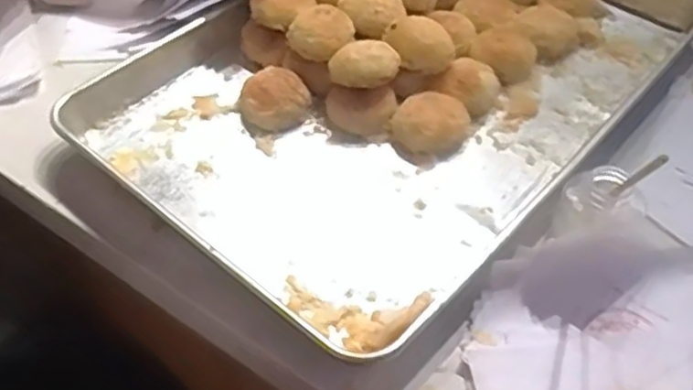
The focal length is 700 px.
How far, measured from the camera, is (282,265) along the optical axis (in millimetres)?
577

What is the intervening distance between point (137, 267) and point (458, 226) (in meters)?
0.283

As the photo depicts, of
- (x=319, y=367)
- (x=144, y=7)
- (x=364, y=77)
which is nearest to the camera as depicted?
(x=319, y=367)

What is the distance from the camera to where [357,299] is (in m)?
0.558

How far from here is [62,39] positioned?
778mm

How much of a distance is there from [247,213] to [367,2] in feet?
0.831

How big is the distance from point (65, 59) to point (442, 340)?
50.7cm

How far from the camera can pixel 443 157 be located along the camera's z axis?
26.42 inches

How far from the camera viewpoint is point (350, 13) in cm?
71.1

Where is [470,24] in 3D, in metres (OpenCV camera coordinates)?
(0.131, -0.181, 0.746)

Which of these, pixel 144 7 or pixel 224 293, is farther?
pixel 144 7

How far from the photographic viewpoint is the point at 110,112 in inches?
27.50

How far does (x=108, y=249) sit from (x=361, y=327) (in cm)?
24.9

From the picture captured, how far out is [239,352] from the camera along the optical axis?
0.574m

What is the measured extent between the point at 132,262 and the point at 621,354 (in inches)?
16.22

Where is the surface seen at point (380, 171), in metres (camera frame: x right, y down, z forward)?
(0.032, -0.022, 0.651)

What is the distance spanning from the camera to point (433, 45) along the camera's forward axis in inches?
26.84

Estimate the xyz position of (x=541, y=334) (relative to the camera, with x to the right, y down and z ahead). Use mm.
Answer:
(150, 107, 540)

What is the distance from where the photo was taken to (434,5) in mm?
768

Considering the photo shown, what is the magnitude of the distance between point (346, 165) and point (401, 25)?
0.153m

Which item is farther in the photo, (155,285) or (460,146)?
(460,146)

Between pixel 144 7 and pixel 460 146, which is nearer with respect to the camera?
pixel 460 146

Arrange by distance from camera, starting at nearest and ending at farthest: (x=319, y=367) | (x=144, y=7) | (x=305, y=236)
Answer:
(x=319, y=367) → (x=305, y=236) → (x=144, y=7)
